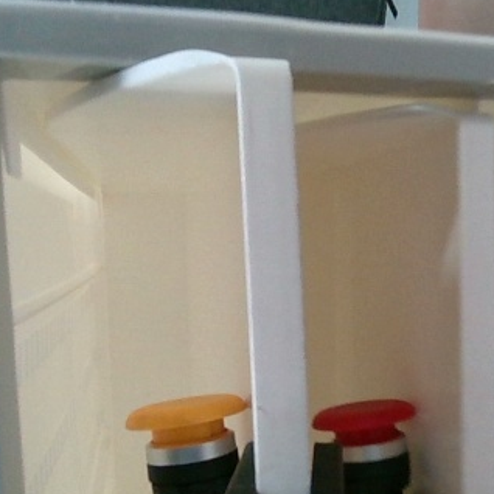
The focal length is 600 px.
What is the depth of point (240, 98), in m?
0.129
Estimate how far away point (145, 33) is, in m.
0.138
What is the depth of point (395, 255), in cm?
21.7
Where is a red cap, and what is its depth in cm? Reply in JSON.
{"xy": [364, 421], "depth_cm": 21.5}
